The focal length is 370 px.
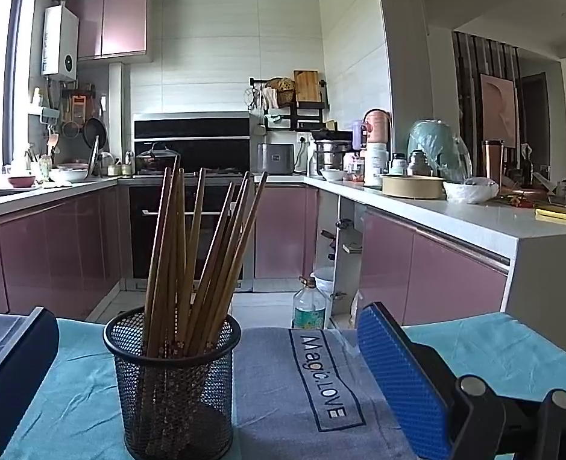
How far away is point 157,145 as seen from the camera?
2479 millimetres

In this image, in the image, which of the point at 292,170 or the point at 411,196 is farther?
the point at 292,170

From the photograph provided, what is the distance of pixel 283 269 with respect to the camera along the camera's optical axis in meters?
2.411

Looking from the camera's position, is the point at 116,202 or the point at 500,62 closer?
the point at 116,202

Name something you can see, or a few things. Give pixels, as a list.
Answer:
- black mesh holder (175,393)
- water bottle (310,306)

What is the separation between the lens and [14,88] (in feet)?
5.677

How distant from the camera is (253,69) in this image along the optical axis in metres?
2.610

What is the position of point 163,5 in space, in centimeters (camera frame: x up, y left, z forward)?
(175.8, 86.0, 239.5)

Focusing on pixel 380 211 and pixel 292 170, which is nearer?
pixel 380 211

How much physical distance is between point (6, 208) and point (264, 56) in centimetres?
223.8

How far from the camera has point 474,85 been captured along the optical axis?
2777 mm

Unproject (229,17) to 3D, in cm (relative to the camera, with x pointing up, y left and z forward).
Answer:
(162.9, 34.6, 249.6)

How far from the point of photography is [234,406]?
27.0 cm

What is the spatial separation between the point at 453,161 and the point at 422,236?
0.753m

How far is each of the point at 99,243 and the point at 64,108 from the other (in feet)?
3.670

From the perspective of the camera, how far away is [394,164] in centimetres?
147.9

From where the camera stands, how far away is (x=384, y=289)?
1145 millimetres

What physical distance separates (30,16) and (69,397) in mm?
2479
